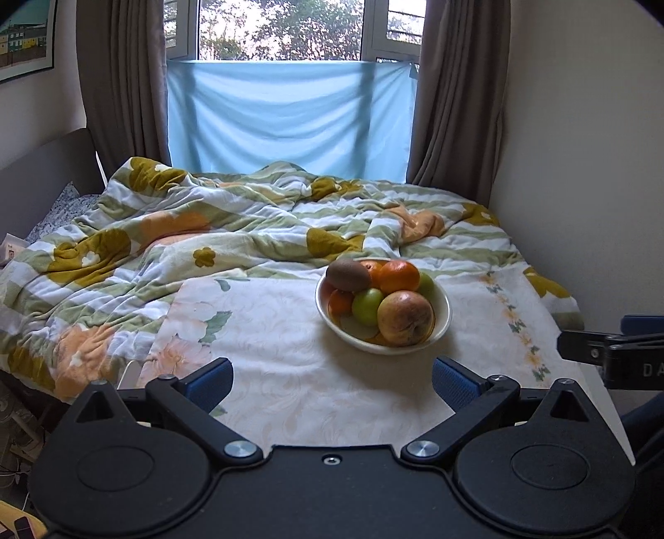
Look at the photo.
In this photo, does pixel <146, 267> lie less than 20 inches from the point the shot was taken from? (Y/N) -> N
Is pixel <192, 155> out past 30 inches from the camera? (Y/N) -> Y
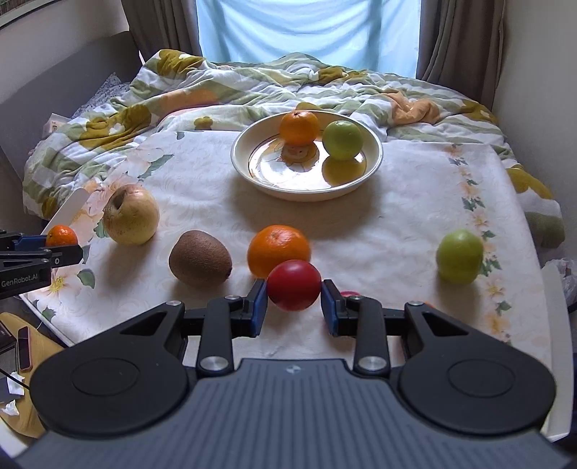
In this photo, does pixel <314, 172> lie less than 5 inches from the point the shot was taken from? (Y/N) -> N
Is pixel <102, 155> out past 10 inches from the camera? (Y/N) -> Y
